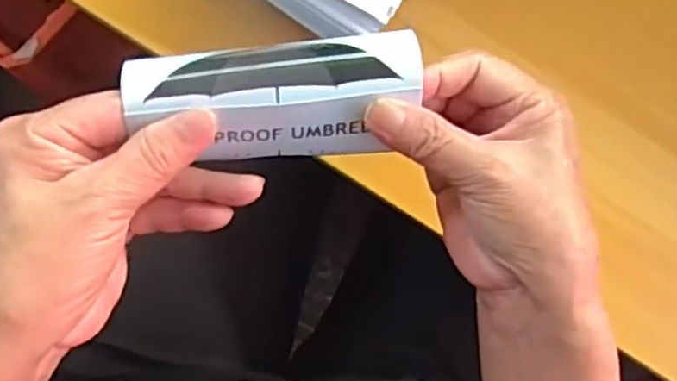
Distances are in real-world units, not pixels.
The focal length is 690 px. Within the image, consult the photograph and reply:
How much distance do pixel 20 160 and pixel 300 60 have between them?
11.3 cm

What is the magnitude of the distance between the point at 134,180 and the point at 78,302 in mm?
49

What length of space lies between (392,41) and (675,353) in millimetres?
286

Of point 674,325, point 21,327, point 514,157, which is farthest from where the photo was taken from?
point 674,325

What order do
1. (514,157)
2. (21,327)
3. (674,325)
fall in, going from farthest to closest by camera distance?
(674,325) → (514,157) → (21,327)

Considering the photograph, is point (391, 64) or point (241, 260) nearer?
point (391, 64)

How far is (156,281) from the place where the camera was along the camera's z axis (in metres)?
0.412

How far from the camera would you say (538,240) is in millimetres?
276

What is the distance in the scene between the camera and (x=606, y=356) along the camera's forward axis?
0.300 metres

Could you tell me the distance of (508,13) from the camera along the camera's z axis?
0.409m

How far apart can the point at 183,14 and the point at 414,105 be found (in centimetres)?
15.8

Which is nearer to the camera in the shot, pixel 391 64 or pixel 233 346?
pixel 391 64

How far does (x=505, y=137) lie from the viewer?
28.8 cm

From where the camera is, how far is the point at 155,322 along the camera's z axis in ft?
1.349

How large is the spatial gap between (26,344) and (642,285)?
35.5 centimetres

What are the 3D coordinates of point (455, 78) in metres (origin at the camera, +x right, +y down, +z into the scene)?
(0.048, -0.046, 0.285)

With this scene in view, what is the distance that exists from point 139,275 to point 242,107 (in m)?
0.180

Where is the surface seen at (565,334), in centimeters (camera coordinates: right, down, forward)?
(9.4, 6.0, 28.7)

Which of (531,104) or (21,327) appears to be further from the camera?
(531,104)

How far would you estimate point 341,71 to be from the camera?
0.899ft

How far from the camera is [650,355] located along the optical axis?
427 millimetres

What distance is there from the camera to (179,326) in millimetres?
418

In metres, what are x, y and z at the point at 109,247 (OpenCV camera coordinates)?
(-0.086, 0.022, 0.258)
